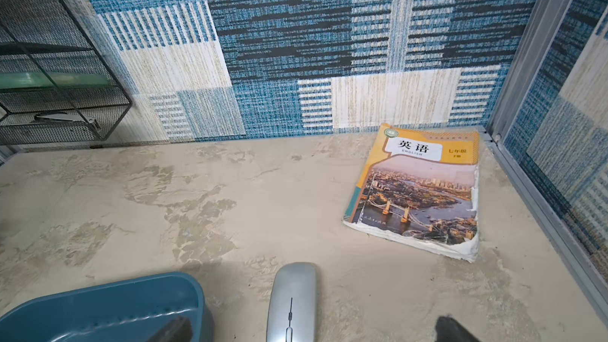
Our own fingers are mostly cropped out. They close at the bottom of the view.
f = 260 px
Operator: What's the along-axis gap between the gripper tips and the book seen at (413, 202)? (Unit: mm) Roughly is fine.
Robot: 289 millimetres.
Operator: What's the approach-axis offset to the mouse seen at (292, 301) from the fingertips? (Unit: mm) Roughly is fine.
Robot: 162 millimetres.
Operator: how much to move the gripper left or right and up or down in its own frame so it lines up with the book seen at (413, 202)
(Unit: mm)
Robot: Right: 156 millimetres, down: 110 millimetres.
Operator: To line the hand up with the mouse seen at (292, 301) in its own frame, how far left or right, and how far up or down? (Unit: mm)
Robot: Left: 26 millimetres, down: 171 millimetres.
